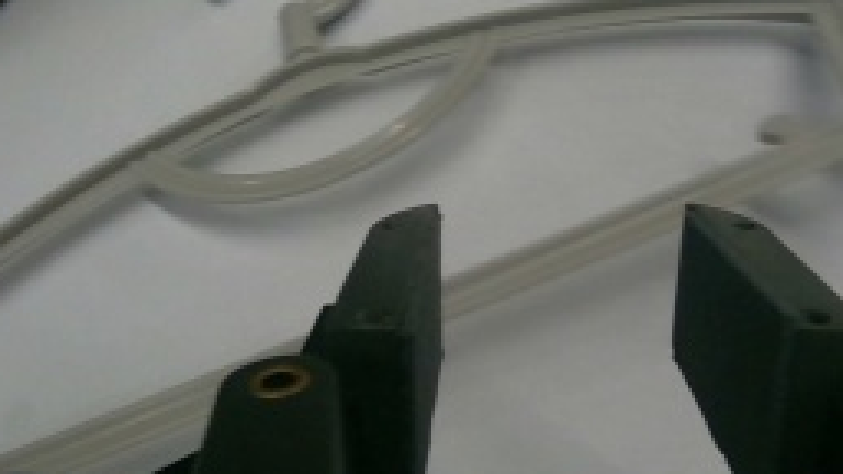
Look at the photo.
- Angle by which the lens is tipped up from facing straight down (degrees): 28
